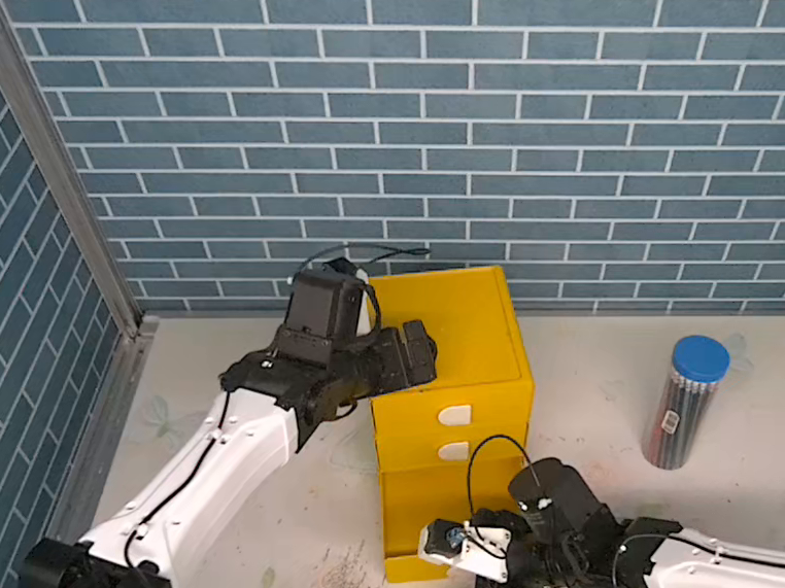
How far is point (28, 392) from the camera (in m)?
0.991
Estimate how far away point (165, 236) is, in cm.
114.6
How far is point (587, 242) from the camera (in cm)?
116.1
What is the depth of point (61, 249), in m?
1.083
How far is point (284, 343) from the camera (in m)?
0.669
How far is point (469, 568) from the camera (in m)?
0.745
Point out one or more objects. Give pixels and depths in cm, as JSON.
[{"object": "clear pencil tube blue lid", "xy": [700, 361], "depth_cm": 91.9}]
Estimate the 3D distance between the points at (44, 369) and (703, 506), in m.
0.909
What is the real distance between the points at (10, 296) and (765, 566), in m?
0.921
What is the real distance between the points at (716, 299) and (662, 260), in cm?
14.1
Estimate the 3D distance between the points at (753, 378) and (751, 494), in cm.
21.0
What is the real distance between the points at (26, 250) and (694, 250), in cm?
94.9
